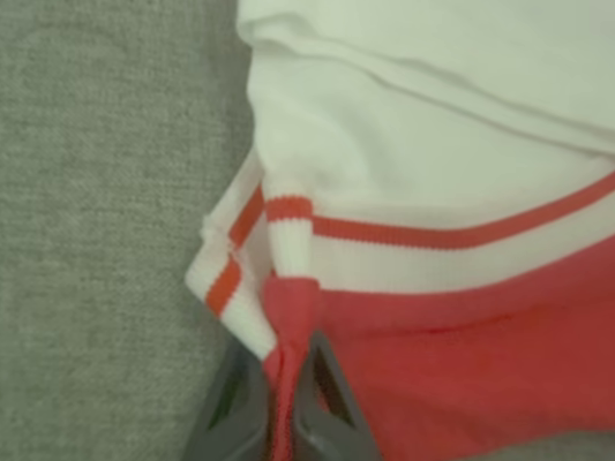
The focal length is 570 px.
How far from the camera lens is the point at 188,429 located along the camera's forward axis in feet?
0.285

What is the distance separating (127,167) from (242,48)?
0.144 feet

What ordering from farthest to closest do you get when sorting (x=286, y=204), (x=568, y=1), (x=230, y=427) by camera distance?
(x=568, y=1) → (x=286, y=204) → (x=230, y=427)

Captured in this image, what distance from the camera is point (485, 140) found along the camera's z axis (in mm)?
127

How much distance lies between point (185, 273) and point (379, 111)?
5.2 cm

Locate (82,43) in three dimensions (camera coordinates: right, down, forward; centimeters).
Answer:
(-4.8, -4.0, 12.2)

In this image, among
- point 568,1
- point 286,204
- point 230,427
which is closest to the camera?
point 230,427

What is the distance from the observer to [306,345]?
9.3 cm

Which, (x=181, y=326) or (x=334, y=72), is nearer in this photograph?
(x=181, y=326)

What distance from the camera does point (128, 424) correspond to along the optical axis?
85 millimetres

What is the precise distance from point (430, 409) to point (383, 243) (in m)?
0.032

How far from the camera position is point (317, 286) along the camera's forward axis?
0.098 m

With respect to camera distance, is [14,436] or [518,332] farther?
[518,332]

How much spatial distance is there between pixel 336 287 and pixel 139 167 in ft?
0.147

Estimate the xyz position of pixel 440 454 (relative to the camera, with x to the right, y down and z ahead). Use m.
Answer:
(0.024, 0.041, 0.098)

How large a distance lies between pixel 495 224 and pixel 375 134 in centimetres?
3.0

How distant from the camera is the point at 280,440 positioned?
0.082 m

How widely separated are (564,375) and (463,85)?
0.064 metres

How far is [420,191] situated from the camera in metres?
0.115

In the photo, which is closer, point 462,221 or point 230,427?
point 230,427

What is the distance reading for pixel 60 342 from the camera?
8.8cm

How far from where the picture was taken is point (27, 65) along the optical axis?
0.114 m

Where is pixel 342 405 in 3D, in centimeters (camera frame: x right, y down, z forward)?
(0.5, 2.6, 8.2)
